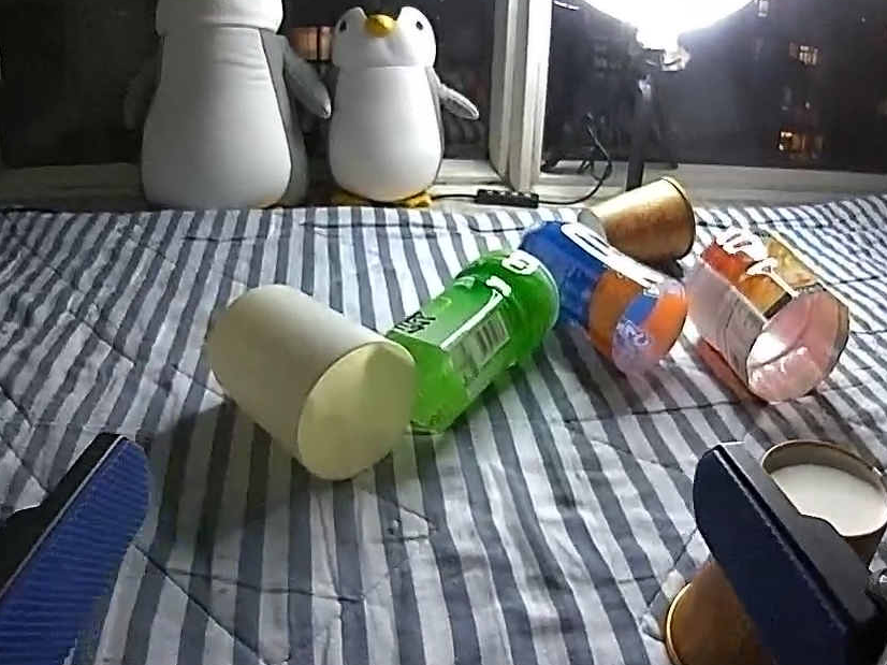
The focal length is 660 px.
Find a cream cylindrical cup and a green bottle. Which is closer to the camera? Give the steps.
Cream cylindrical cup: pixel (332, 387), depth ~ 28.6 cm
Green bottle: pixel (486, 324), depth ~ 35.4 cm
Depths: 28.6 < 35.4
Closer to the camera: cream cylindrical cup
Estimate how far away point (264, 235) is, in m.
0.58
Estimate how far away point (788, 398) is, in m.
0.36
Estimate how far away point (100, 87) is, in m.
0.73
